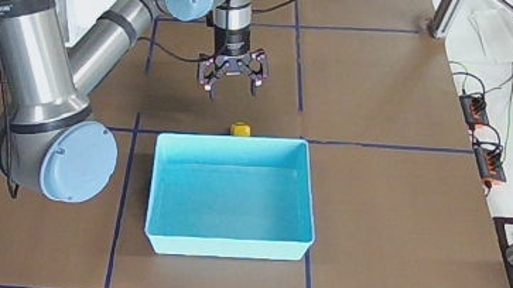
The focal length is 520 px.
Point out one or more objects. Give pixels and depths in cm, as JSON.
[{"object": "black power strip", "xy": [491, 170], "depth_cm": 127.6}, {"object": "white folded cloth", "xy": [493, 34], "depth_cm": 159.2}]
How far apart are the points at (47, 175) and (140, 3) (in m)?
0.413
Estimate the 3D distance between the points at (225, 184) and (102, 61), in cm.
41.1
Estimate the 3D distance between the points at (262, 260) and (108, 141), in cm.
47.8
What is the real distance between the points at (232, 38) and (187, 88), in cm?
34.2
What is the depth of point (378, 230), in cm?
110.5
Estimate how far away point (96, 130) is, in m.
0.709
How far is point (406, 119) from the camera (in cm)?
127.5
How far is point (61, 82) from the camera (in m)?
0.691
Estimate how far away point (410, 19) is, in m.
1.487
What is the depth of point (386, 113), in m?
1.291
